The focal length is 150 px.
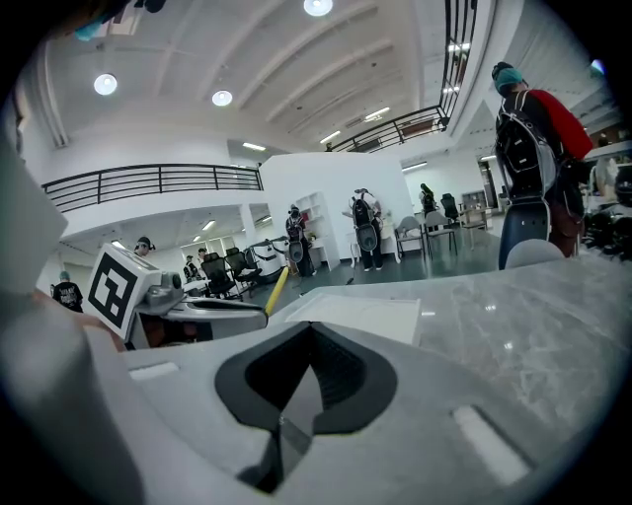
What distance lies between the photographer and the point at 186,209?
116.75 inches

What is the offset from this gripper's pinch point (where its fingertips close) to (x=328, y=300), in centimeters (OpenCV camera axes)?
(4.5, 7.4, 25.1)

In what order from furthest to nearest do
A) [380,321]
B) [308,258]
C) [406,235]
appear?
1. [308,258]
2. [406,235]
3. [380,321]

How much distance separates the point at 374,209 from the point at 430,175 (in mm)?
3449

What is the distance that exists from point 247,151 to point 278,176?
343.7 cm

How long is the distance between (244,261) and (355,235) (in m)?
2.574

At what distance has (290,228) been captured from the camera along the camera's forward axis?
3335mm

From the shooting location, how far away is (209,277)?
267.7 centimetres

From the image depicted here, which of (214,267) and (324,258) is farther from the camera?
(324,258)

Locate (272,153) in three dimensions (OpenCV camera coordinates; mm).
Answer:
(-1952, -4590, 6255)

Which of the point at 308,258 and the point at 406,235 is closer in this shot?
the point at 406,235

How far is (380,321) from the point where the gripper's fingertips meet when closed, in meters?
0.185

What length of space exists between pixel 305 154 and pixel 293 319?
161.87 inches

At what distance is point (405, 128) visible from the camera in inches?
129.65

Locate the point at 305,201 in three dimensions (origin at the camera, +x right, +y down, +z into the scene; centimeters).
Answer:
(-19.2, -123.4, 373.3)

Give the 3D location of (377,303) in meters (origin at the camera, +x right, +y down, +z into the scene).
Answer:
(0.131, 0.110, 0.279)

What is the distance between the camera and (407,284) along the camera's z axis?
0.446 meters

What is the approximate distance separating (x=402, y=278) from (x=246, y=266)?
3.162m

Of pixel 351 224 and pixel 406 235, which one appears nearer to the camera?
pixel 406 235

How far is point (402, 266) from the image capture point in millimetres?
2323

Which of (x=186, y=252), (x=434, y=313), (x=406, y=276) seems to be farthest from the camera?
(x=186, y=252)

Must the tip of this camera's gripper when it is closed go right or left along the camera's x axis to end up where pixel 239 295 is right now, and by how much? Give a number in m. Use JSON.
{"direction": "left", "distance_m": 1.655}

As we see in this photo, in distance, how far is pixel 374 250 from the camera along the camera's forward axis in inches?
101.09

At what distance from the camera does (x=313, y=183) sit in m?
3.583

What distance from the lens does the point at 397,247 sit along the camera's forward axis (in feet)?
8.507

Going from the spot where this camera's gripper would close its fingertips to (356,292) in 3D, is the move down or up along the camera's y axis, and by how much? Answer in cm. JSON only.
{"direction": "down", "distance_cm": 10.3}

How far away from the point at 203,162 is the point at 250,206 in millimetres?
1979
